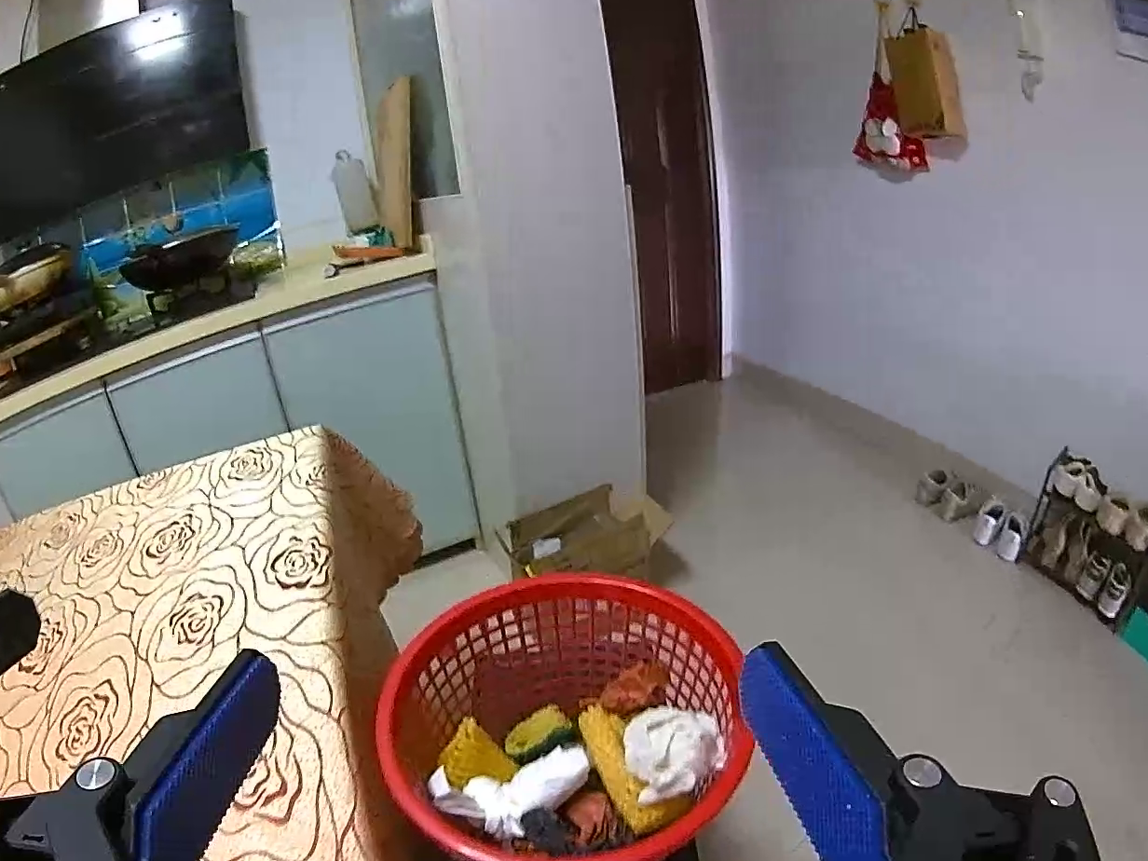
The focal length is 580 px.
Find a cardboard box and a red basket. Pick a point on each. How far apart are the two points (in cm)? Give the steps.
Cardboard box: pixel (589, 533), depth ≈ 117.1 cm
Red basket: pixel (532, 642), depth ≈ 38.8 cm
Gap in the image plane ≈ 14.9 cm
Depth gap = 117.1 - 38.8 = 78.3 cm
Distance = sqrt(gap in the image plane^2 + depth gap^2) = sqrt(14.9^2 + 78.3^2) = 79.7 cm
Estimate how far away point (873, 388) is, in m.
1.707
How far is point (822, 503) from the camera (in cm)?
148.6
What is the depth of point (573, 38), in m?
0.774
